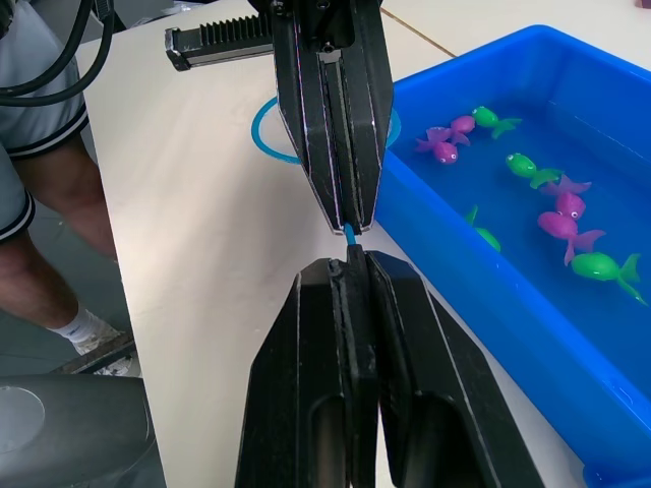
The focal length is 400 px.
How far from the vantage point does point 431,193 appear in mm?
219

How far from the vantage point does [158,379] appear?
244 mm

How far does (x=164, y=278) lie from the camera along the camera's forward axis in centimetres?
29.2

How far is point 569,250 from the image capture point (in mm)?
241

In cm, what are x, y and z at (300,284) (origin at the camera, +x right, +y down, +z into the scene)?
(-0.5, 0.8, 7.6)

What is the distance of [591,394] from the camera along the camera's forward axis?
0.162 meters

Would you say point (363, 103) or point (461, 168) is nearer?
point (363, 103)

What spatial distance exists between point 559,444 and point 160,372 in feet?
0.749

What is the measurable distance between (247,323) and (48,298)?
2.413 feet

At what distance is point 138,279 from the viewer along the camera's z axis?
0.964 feet

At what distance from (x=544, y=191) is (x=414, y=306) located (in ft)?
0.829

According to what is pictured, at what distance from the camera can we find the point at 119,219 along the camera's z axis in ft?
1.107

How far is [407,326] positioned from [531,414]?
0.613ft

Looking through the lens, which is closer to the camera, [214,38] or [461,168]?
[214,38]

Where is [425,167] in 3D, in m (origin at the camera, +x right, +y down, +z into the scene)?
(0.078, -0.057, 0.305)

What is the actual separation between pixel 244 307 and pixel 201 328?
31mm

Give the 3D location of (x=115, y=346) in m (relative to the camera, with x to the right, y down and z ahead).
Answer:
(-0.480, 0.239, 0.903)

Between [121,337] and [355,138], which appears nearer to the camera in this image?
[355,138]

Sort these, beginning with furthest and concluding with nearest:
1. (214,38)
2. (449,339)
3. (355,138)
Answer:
(214,38), (355,138), (449,339)

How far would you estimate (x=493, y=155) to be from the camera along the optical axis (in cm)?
30.7

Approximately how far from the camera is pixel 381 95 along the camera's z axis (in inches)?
4.47

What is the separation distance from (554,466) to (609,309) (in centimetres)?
9.0

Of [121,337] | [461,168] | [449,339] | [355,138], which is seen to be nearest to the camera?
[449,339]
